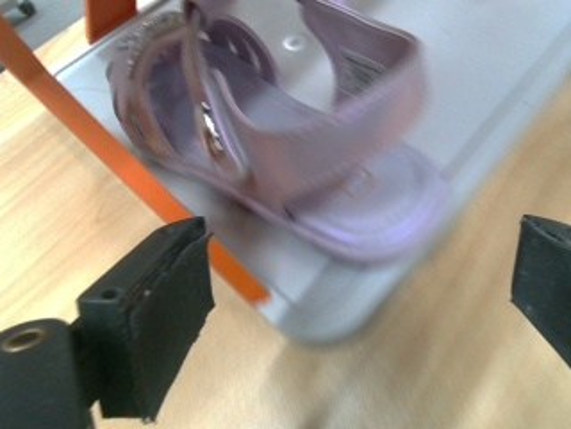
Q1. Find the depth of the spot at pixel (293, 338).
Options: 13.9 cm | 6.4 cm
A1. 13.9 cm

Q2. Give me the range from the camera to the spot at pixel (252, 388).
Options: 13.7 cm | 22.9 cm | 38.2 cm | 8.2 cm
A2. 13.7 cm

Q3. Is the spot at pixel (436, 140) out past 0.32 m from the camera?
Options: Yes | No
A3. No

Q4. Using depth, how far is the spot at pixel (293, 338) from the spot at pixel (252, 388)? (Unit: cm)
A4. 2.2 cm.

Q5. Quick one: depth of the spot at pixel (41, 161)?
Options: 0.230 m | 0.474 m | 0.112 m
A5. 0.230 m

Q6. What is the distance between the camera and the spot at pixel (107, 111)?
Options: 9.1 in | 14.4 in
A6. 9.1 in

